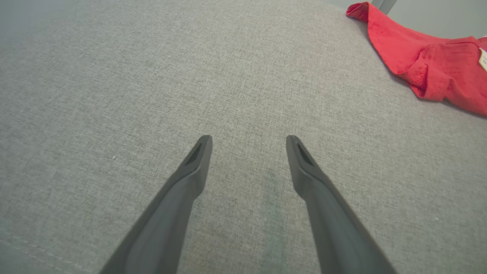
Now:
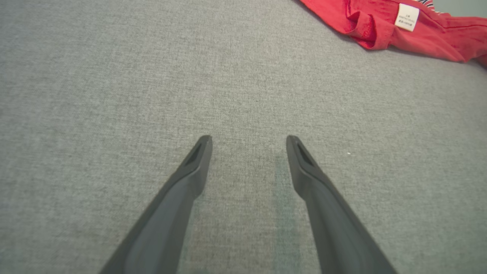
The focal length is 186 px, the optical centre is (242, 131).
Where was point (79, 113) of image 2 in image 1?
[218, 132]
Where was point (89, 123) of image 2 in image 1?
[225, 142]
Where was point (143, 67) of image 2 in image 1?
[265, 102]
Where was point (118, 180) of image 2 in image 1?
[246, 195]
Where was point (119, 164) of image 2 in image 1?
[247, 182]
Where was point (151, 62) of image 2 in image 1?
[271, 99]
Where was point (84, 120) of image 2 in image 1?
[222, 139]
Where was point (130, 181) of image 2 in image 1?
[254, 198]
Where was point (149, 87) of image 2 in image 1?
[269, 120]
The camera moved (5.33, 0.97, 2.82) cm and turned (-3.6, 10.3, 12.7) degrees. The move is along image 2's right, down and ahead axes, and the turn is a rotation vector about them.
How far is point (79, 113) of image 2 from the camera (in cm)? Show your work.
Match in image 1: (218, 132)
Lens distortion: too large to triangulate
Estimated depth ≈ 10.6 cm
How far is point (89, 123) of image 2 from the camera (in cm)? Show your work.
Match in image 1: (225, 142)
Lens distortion: too large to triangulate
Estimated depth ≈ 10.4 cm
